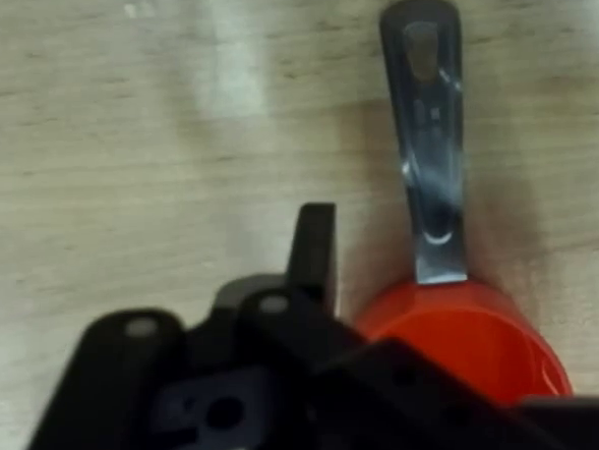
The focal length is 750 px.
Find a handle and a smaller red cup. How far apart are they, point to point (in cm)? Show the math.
Handle: at (422, 18), depth ≈ 18.6 cm
Smaller red cup: at (459, 322), depth ≈ 19.7 cm
Gap in the image plane ≈ 7.9 cm
Depth gap = 19.7 - 18.6 = 1.1 cm
Distance = √(gap in the image plane² + depth gap²) = √(7.9² + 1.1²) = 8.0 cm
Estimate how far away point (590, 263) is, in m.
0.216
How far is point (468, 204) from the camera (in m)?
0.208
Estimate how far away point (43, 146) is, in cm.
19.7
